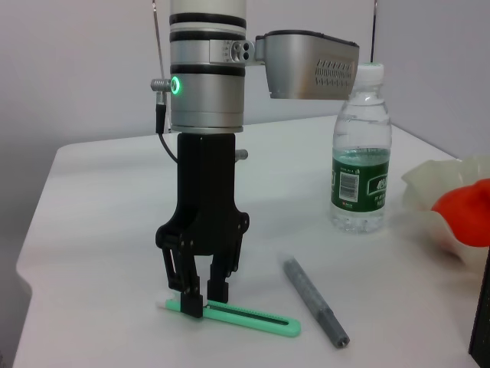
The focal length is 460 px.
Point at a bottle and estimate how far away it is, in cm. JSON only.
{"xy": [361, 153], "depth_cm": 48.0}
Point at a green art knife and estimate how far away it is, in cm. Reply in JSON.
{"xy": [243, 316], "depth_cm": 38.8}
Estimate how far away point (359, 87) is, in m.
0.467
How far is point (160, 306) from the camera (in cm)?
41.3
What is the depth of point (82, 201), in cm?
61.7
